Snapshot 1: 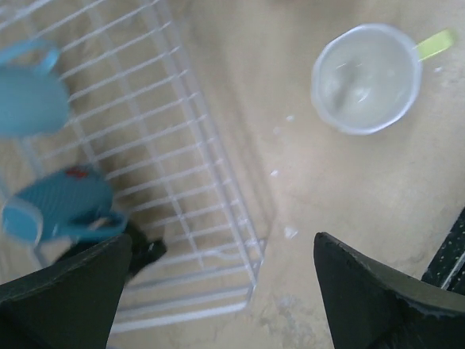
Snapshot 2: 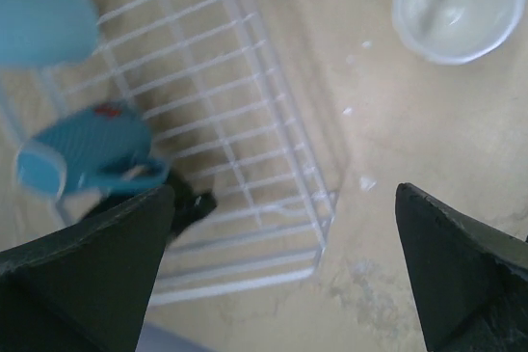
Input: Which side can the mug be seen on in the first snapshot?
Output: Left.
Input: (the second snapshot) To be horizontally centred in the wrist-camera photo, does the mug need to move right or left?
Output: Right.
